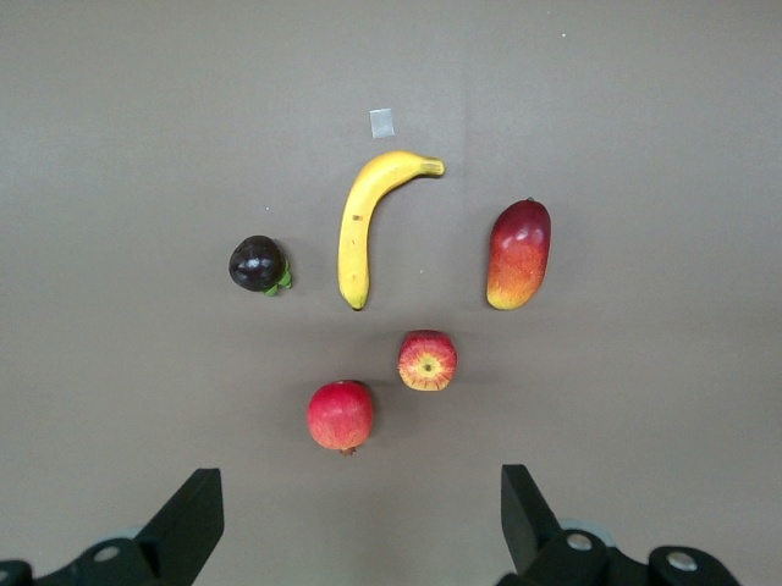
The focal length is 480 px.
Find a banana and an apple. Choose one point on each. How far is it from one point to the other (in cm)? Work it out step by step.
Banana: pixel (395, 167), depth: about 50.7 cm
Apple: pixel (428, 353), depth: about 51.4 cm
Gap across the image: about 20.3 cm
Depth gap = 51.4 - 50.7 = 0.7 cm
Straight-line distance = sqrt(gap across the image^2 + depth gap^2) = sqrt(20.3^2 + 0.7^2) = 20.3 cm
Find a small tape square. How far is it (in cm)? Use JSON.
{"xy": [381, 119], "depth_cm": 52.7}
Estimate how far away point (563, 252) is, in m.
0.544
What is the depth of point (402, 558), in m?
0.628
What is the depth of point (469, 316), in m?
0.563
